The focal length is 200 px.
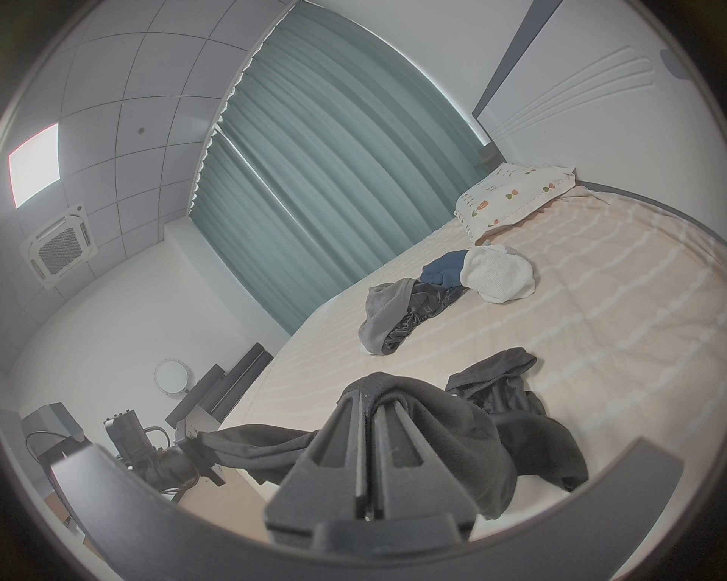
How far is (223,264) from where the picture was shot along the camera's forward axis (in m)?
2.682

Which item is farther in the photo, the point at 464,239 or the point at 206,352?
the point at 206,352

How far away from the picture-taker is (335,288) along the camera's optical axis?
222.4cm

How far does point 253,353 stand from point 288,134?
8.972ft

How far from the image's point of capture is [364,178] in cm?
148.7

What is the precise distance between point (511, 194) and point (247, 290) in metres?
3.283

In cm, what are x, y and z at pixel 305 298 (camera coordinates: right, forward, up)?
(-73.5, 247.6, -9.8)

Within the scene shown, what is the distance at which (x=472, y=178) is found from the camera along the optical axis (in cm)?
123.0

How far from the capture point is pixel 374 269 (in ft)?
6.316

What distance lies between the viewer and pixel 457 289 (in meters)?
0.483

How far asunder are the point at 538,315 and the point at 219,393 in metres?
2.969

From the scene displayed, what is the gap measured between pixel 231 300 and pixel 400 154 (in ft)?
9.331

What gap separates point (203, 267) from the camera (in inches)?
95.39

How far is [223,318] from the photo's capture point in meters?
2.614

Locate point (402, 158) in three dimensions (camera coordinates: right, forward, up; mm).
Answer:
(304, 1316, 1016)

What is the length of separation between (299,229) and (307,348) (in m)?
1.362

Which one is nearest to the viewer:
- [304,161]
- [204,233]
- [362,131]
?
[362,131]

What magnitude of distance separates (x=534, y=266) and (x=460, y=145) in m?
1.320

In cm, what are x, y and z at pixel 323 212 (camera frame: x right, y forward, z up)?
(-37.5, 176.5, 74.9)

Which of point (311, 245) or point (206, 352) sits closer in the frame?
point (311, 245)

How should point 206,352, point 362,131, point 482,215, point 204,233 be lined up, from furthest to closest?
point 204,233 → point 206,352 → point 362,131 → point 482,215

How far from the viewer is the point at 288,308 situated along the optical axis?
8.884 ft

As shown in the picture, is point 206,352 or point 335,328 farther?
point 206,352
